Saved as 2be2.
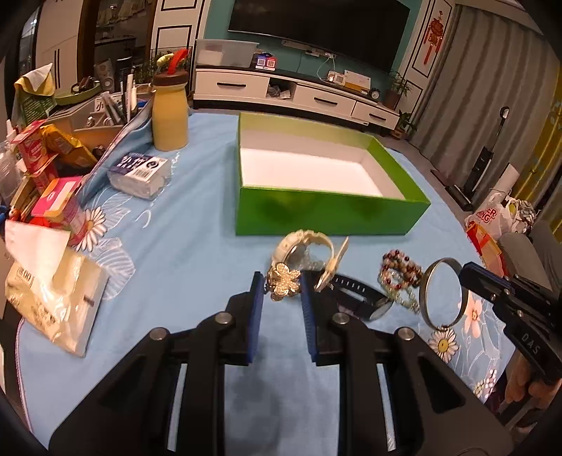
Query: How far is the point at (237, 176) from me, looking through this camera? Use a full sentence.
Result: In camera coordinates, the point at (237, 176) has a depth of 24.6cm.
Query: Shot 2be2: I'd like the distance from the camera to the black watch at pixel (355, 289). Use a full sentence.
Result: Along the camera's viewing axis, the black watch at pixel (355, 289) is 19.9cm out.
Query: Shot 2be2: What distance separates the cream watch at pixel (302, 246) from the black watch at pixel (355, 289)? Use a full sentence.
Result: A straight line from the cream watch at pixel (302, 246) to the black watch at pixel (355, 289) would be 7.0cm long.
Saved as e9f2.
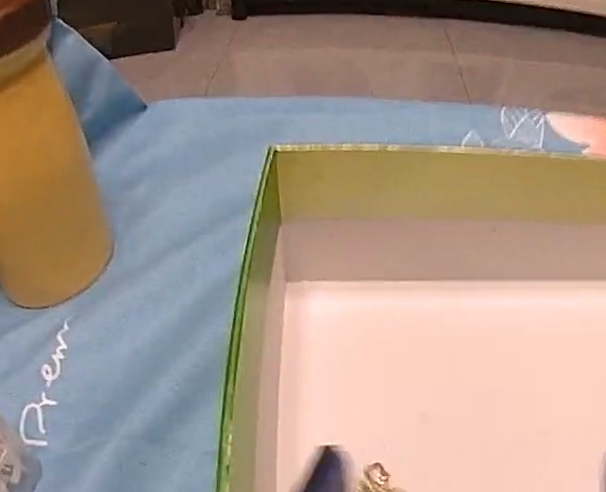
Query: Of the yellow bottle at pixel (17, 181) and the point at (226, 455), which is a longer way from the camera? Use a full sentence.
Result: When the yellow bottle at pixel (17, 181) and the point at (226, 455) are compared by camera distance, the farther is the yellow bottle at pixel (17, 181).
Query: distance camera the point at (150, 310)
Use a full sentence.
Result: From the viewpoint of this photo, the point at (150, 310) is 25.6cm away.
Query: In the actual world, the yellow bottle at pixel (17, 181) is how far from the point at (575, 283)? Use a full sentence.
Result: The straight-line distance between the yellow bottle at pixel (17, 181) and the point at (575, 283) is 25.7cm.
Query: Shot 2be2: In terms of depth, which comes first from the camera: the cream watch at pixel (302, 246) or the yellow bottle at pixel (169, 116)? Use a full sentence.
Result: The cream watch at pixel (302, 246) and the yellow bottle at pixel (169, 116) differ in depth, and the closer of them is the cream watch.
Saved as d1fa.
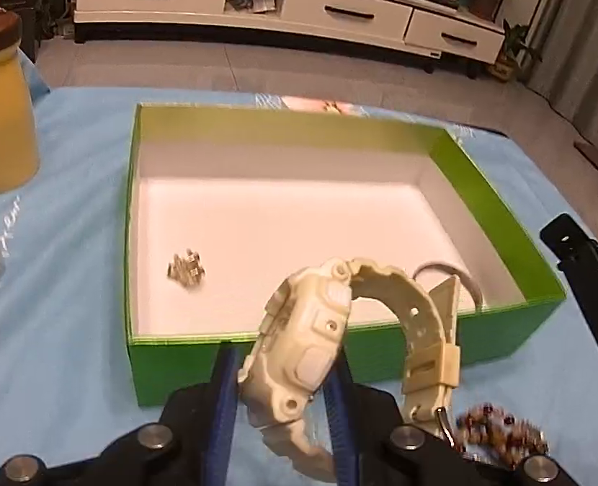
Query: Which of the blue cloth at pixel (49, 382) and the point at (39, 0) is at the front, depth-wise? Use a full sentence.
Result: From the camera's viewpoint, the closer of the blue cloth at pixel (49, 382) and the point at (39, 0) is the blue cloth at pixel (49, 382).
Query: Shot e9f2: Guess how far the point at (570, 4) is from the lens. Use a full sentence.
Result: From where the picture was taken, the point at (570, 4) is about 150.6cm away.
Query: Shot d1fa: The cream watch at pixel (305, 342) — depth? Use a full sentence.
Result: The distance between the camera and the cream watch at pixel (305, 342) comes out to 10.0cm.
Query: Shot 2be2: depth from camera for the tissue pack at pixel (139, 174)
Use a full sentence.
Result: The tissue pack at pixel (139, 174) appears at a camera distance of 23.2cm.
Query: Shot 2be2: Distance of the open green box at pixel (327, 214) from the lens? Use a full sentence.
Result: The distance from the camera to the open green box at pixel (327, 214) is 24.1cm.
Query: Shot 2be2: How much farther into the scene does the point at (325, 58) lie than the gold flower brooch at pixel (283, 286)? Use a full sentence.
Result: Relative to the gold flower brooch at pixel (283, 286), the point at (325, 58) is further back by 148.0cm.
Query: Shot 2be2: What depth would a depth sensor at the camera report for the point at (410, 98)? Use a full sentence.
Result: The distance between the camera and the point at (410, 98) comes out to 194.9cm.
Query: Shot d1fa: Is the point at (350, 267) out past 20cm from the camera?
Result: No.
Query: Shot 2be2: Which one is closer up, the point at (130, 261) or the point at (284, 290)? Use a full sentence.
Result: Between the point at (130, 261) and the point at (284, 290), the one that comes first in depth is the point at (284, 290).
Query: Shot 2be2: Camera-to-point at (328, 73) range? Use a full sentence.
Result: From the lens, the point at (328, 73) is about 170.8cm away.
